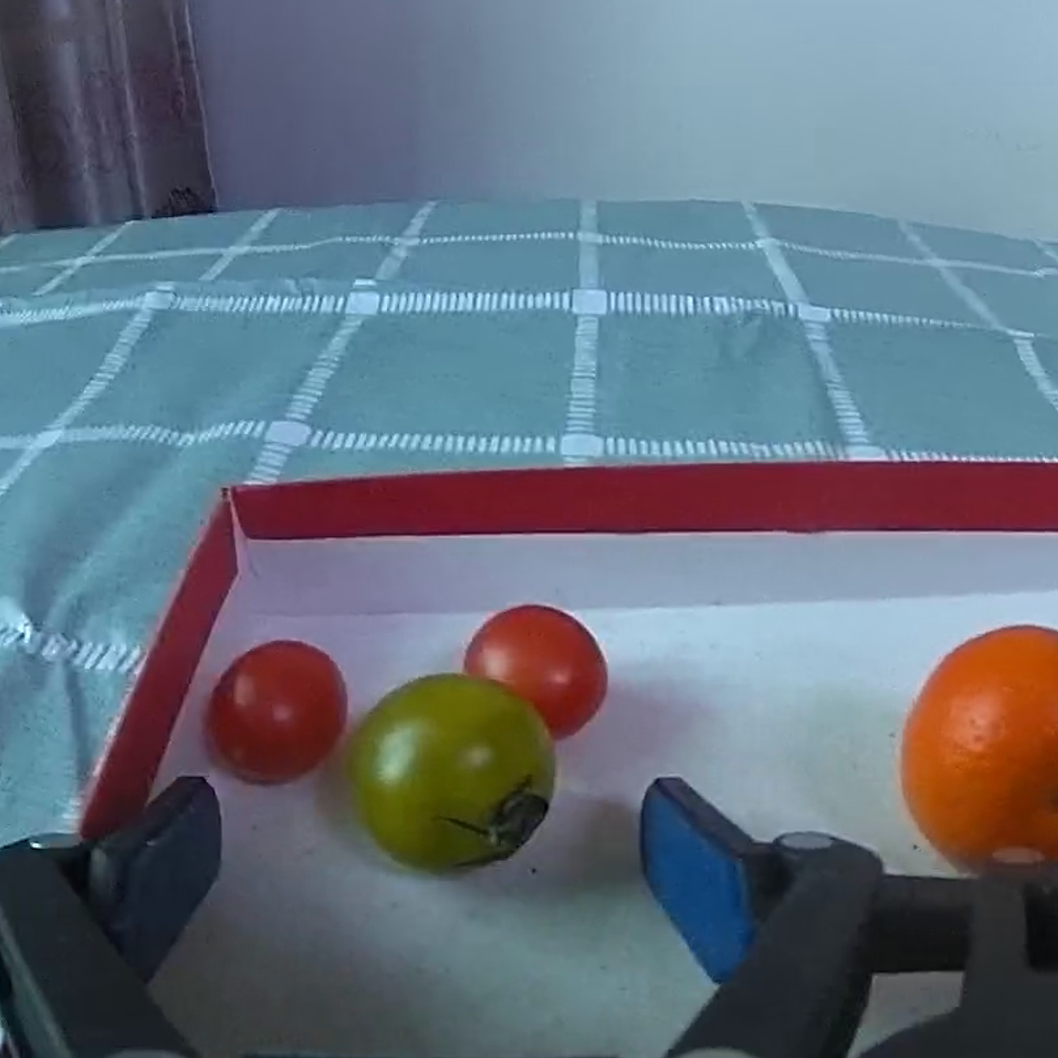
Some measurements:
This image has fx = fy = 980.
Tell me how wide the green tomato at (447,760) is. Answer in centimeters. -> 3.3
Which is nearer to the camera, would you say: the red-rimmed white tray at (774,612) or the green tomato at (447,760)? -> green tomato
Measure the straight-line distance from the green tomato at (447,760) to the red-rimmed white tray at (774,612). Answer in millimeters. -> 100
